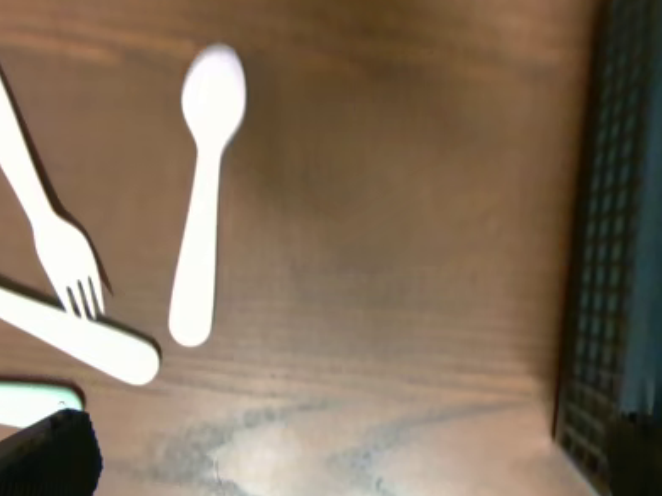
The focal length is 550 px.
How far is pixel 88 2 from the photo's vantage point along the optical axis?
0.986ft

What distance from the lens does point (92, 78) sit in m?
0.300

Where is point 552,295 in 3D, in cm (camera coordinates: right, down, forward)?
(12.5, 2.7, 30.5)

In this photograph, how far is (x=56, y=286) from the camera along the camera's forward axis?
29.1 centimetres

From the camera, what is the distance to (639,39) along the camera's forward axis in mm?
262

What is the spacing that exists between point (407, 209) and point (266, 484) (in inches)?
6.62

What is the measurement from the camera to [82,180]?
29.8cm

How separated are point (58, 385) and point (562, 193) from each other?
0.970 ft

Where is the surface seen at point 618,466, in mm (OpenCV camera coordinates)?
(48, 36, 90)

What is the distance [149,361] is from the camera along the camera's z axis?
293 millimetres

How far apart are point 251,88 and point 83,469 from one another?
9.52 inches

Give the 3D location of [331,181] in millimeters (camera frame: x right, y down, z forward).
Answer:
(0, -36, 302)

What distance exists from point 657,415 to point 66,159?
35.4cm

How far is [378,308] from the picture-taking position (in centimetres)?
30.2

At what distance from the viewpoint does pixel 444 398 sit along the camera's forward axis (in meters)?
0.301

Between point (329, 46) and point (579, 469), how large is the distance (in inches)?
10.02

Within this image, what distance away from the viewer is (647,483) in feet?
0.265

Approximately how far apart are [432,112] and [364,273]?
97 millimetres
